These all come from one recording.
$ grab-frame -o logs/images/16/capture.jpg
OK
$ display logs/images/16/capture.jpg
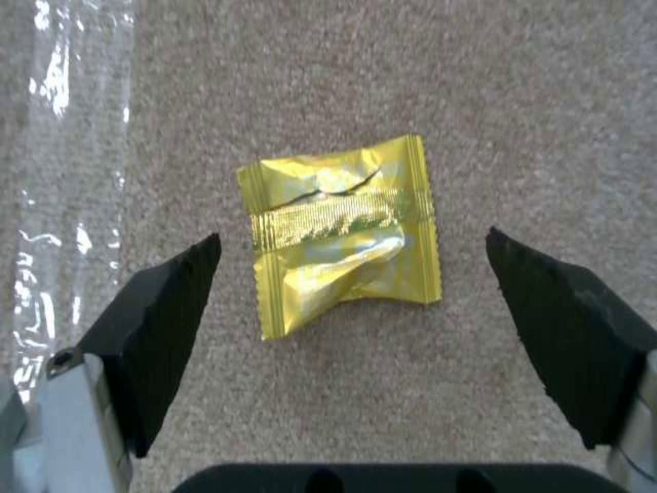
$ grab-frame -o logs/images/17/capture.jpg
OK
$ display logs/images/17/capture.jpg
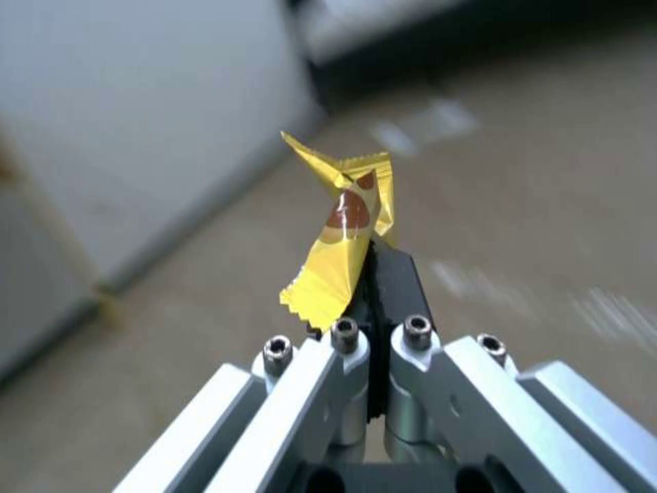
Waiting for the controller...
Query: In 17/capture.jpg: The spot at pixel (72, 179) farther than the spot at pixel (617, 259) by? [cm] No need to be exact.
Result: ~98 cm.
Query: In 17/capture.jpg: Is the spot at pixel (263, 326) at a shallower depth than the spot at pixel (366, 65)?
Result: Yes.
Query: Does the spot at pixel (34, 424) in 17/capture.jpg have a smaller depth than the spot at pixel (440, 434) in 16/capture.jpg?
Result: No.
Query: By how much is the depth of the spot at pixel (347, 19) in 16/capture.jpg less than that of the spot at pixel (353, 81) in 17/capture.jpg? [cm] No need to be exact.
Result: 197 cm.
